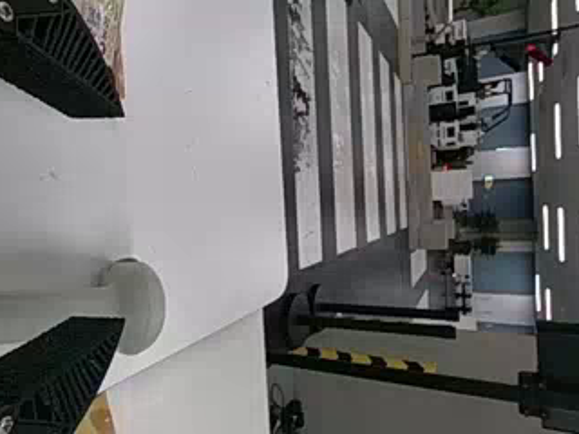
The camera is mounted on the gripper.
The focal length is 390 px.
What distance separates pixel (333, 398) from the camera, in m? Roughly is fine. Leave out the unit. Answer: 2.30
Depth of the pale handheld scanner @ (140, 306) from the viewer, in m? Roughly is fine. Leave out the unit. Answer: 0.28
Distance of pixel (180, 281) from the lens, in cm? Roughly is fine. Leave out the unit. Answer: 40
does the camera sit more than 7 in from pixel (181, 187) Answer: yes
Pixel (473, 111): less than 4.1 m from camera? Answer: no
